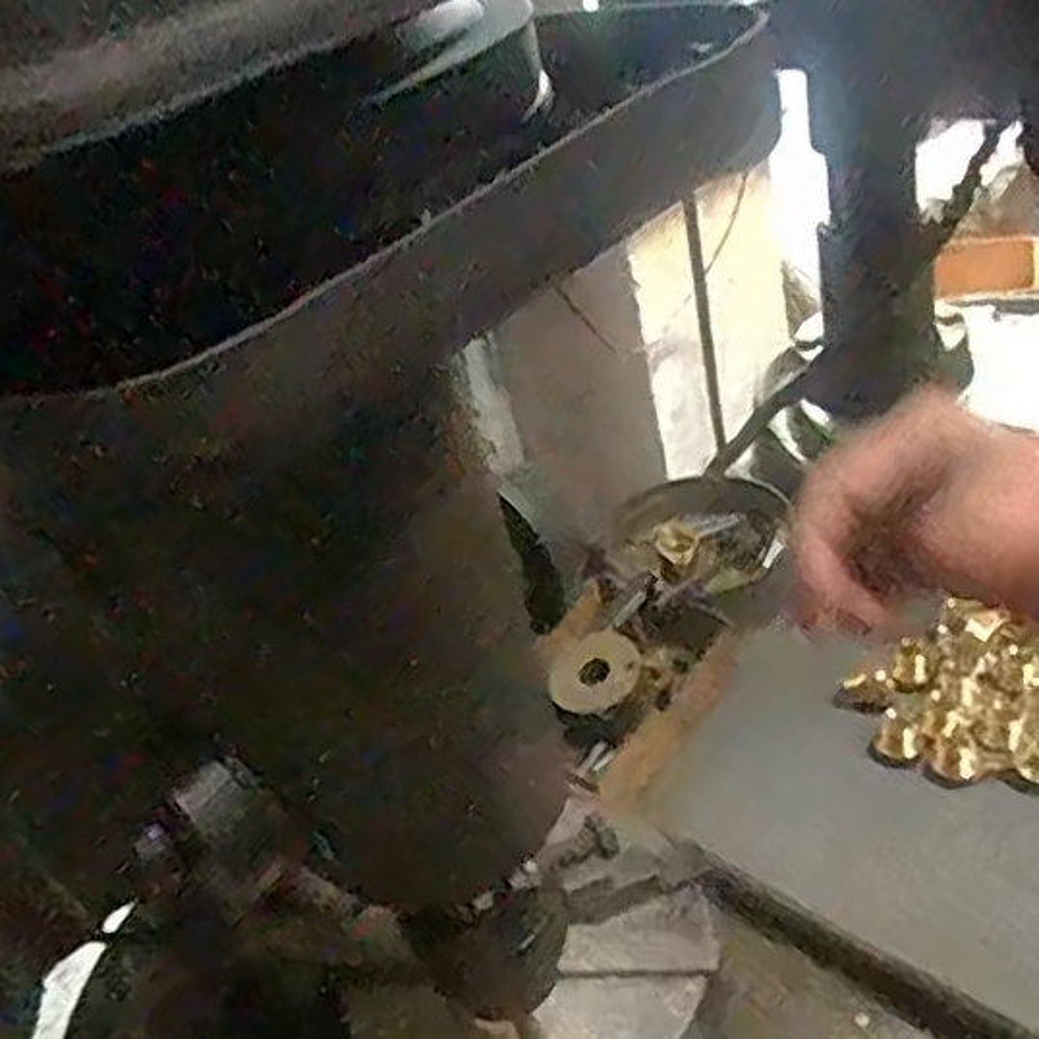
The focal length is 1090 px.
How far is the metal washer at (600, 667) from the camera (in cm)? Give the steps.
Edges: (548, 672), (640, 672)
Actual span: about 6.2 cm
Apparent span = 640 - 548 = 92 px
Distance = focal length * actual span / apparent span = 1090 * 6.2 / 92 = 73.5 cm
